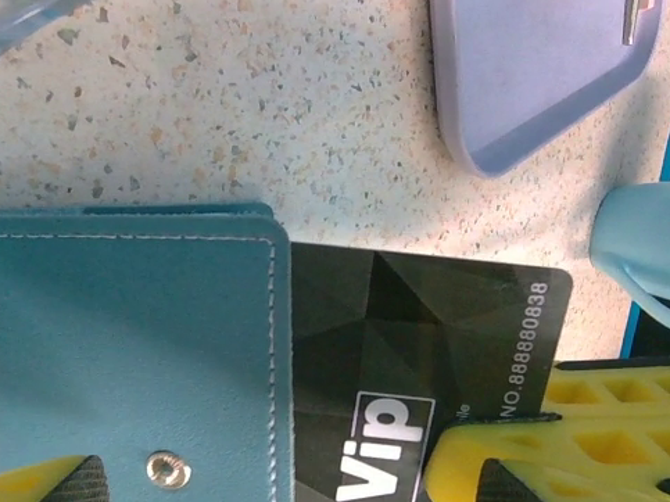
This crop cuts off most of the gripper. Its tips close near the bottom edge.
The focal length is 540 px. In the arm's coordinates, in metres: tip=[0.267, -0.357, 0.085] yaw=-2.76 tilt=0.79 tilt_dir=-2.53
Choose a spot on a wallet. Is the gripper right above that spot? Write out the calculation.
Wallet: at (128, 329)
Going straight down, the gripper lands at: (258, 463)
Offset right in the picture ≈ -0.013 m
Offset up in the picture ≈ 0.025 m
Picture right, in the arm's axes = (cos(yaw), sin(yaw)) = (cos(-2.76), sin(-2.76)) = (-0.928, -0.372)
Picture up, in the arm's axes = (-sin(yaw), cos(yaw)) = (0.372, -0.928)
Move = offset right · picture right + offset up · picture up = -0.013 · (-0.928, -0.372) + 0.025 · (0.372, -0.928) = (0.021, -0.018) m
Goal = tip + move = (0.267, -0.357) + (0.021, -0.018) = (0.288, -0.375) m
Length of the move = √(0.021² + (-0.018)²) = 0.028 m
Lined up (within 0.02 m)? 0.028 ≥ 0.02, so no
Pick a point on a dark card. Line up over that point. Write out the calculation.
Dark card: at (412, 344)
Going straight down, the gripper lands at: (258, 463)
Offset right in the picture ≈ 0.026 m
Offset up in the picture ≈ 0.021 m
Picture right, in the arm's axes = (cos(yaw), sin(yaw)) = (cos(-2.76), sin(-2.76)) = (-0.928, -0.372)
Picture up, in the arm's axes = (-sin(yaw), cos(yaw)) = (0.372, -0.928)
Move = offset right · picture right + offset up · picture up = 0.026 · (-0.928, -0.372) + 0.021 · (0.372, -0.928) = (-0.016, -0.029) m
Goal = tip + move = (0.267, -0.357) + (-0.016, -0.029) = (0.251, -0.386) m
Length of the move = √((-0.016)² + (-0.029)²) = 0.033 m
Lined up already (within 0.02 m)? 0.033 ≥ 0.02, so no
